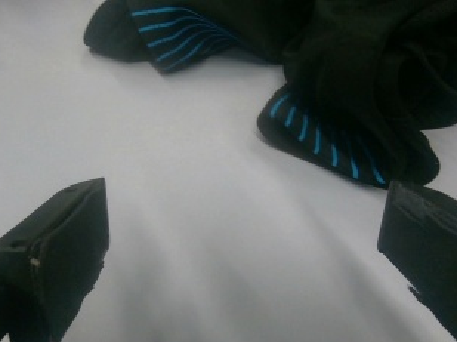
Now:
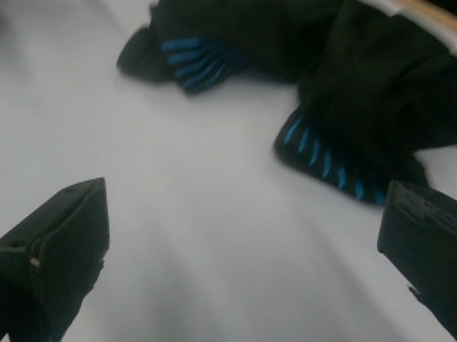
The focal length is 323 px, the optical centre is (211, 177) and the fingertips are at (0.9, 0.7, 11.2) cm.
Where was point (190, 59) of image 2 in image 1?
[163, 31]
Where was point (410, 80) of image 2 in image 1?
[412, 29]
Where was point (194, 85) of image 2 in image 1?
[170, 60]
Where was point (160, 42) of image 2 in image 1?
[130, 10]
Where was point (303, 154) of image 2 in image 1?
[292, 129]
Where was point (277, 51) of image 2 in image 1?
[260, 23]
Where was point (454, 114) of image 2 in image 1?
out of view
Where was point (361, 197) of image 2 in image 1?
[357, 177]
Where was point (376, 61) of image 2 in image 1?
[371, 16]
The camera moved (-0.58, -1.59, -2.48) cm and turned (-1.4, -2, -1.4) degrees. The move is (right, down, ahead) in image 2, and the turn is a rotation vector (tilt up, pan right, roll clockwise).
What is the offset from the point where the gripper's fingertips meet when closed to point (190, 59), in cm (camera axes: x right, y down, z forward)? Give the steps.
Match in image 1: (163, 31)
Lens distortion: small
With the camera's turn undone = (163, 31) rotated by (1.4, 2, 1.4) degrees = (178, 21)
Disparity in y = 21 − 59 = -38 px
Pixels from centre = 21 − 177 = -156 px
Depth = (focal length × move down − pixels from centre × move ahead) / disparity = (323 × (-1.59) − (-156) × (-2.48)) / (-38) = (-513.57 − 386.88) / (-38) = -900.45 / (-38) = 23.7 cm
Right of the camera = (x − centre x) × depth / focal length = (190 − 211) × 23.7 / 323 = -1.5 cm
Down from the camera = (y − centre y) × depth / focal length = (59 − 177) × 23.7 / 323 = -8.7 cm
Offset = (right, down, depth) − fingertips = (-1.5, -8.7, 23.7) − (0.9, 0.7, 11.2) = (-2.4, -9.4, 12.5) cm
Between the fingers? no
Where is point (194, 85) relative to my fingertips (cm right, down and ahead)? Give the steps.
Match in image 1: (170, 60)
Lens distortion: small
With the camera's turn undone = (170, 60) rotated by (1.4, 2, 1.4) degrees = (184, 51)
Disparity in y = 51 − 85 = -34 px
Pixels from centre = 51 − 177 = -126 px
Depth = (focal length × move down − pixels from centre × move ahead) / disparity = (323 × (-1.59) − (-126) × (-2.48)) / (-34) = (-513.57 − 312.48) / (-34) = -826.05 / (-34) = 24.3 cm
Right of the camera = (x − centre x) × depth / focal length = (194 − 211) × 24.3 / 323 = -1.3 cm
Down from the camera = (y − centre y) × depth / focal length = (85 − 177) × 24.3 / 323 = -6.9 cm
Offset = (right, down, depth) − fingertips = (-1.3, -6.9, 24.3) − (0.9, 0.7, 11.2) = (-2.2, -7.6, 13.1) cm
Between the fingers? no
